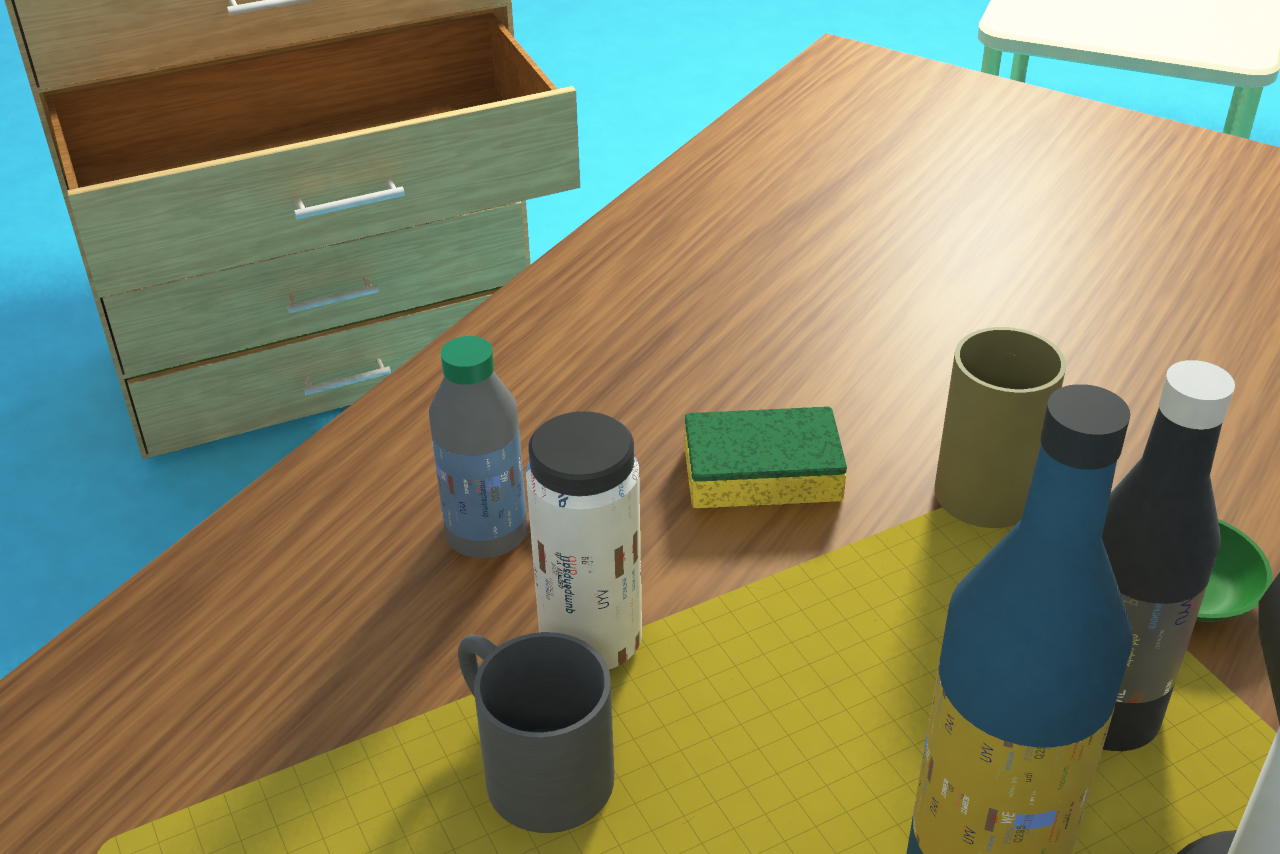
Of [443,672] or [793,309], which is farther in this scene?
[793,309]

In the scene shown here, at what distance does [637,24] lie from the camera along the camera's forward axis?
3.358 metres

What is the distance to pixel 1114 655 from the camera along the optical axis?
1.961 feet

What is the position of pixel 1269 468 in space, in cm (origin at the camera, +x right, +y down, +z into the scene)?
(41.7, 2.8, 97.7)

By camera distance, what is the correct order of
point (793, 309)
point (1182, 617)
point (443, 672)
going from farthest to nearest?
point (793, 309)
point (443, 672)
point (1182, 617)

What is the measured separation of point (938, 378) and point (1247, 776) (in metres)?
0.367

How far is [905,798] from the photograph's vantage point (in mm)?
777

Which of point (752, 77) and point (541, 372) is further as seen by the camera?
point (752, 77)

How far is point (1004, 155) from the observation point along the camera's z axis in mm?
1305

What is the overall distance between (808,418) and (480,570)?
23.9 cm

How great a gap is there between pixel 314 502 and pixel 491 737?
0.955 feet

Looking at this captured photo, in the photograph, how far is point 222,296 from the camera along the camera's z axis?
6.823 ft

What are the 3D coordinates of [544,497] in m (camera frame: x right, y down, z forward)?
(-0.050, 0.037, 0.765)

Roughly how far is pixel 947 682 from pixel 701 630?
25.6 cm

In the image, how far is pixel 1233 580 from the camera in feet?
2.918

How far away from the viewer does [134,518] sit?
210.0 cm

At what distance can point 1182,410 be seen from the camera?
672 millimetres
